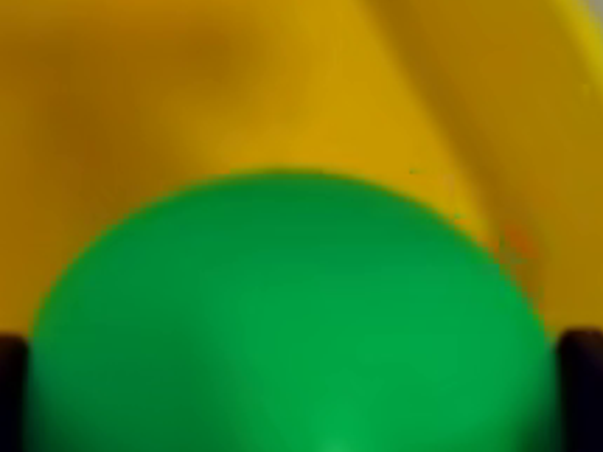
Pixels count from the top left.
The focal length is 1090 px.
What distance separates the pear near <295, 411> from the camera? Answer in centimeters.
11.0 centimeters
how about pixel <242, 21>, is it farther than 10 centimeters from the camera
yep
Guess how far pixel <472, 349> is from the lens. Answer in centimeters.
11.8 centimeters
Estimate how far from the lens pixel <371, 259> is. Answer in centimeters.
11.9 centimeters
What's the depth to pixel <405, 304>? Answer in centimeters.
11.7 centimeters
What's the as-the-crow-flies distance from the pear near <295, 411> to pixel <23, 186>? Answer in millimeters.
236 millimeters
